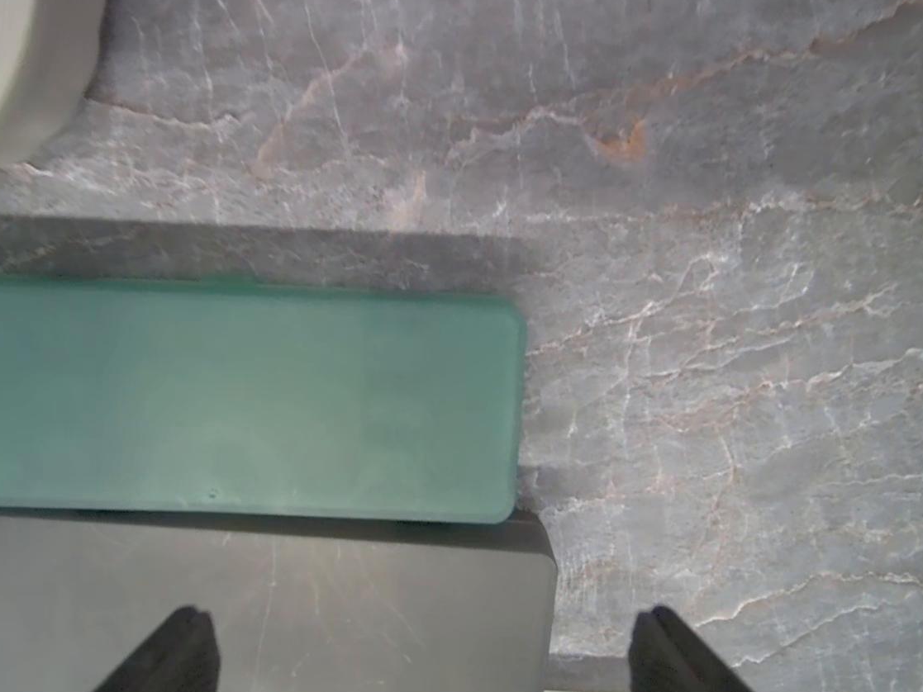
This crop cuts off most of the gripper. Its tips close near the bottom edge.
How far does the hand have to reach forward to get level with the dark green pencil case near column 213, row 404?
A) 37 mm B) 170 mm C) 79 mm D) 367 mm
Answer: C) 79 mm
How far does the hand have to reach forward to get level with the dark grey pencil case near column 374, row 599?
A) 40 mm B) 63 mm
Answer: B) 63 mm
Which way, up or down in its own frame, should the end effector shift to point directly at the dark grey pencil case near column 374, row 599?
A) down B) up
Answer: A) down
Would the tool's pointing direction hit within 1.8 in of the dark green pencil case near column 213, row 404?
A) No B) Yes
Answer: A) No
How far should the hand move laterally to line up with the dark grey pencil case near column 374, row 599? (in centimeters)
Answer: left by 1.4 cm
